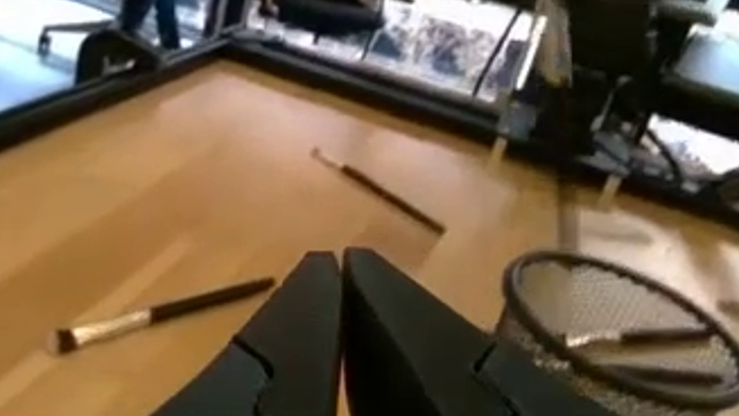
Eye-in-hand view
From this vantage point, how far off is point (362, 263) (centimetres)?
10.2 centimetres
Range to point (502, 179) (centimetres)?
69.0 centimetres
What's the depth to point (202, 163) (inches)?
21.8 inches
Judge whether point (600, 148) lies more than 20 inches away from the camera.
yes
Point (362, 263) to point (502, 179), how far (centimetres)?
60.0 centimetres
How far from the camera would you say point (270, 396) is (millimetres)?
64 millimetres
